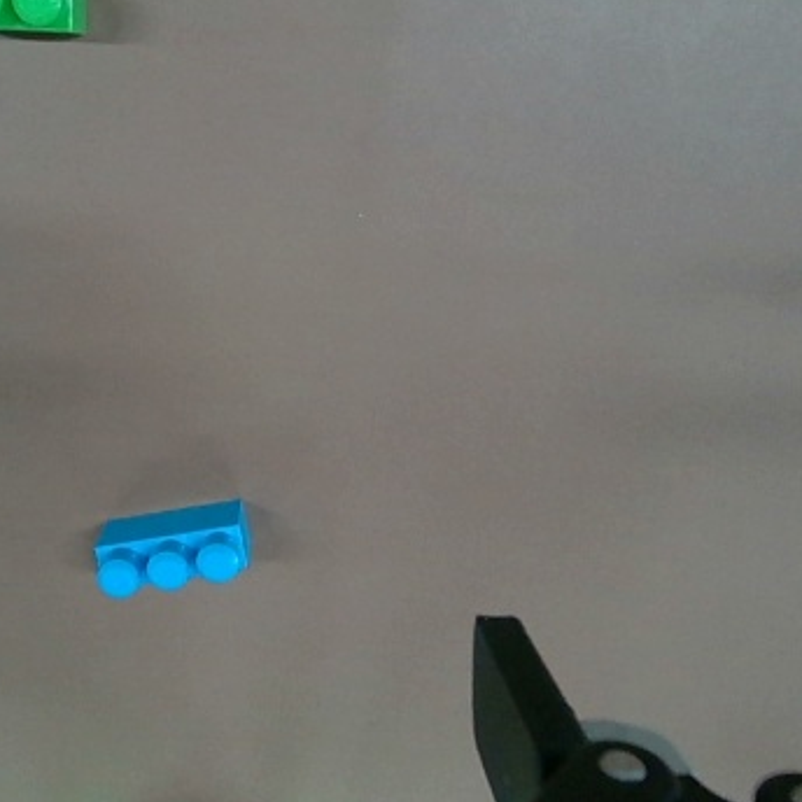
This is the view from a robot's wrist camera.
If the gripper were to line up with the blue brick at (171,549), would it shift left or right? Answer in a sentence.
Compared with the jaws, the blue brick at (171,549) is off to the left.

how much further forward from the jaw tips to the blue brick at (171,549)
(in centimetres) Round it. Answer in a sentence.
The approach-axis offset between the TCP and the blue brick at (171,549) is 40 centimeters.

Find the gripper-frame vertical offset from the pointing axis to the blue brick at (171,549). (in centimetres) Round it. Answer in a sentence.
The gripper's vertical error to the blue brick at (171,549), expressed in its own frame, is 14 centimeters down.

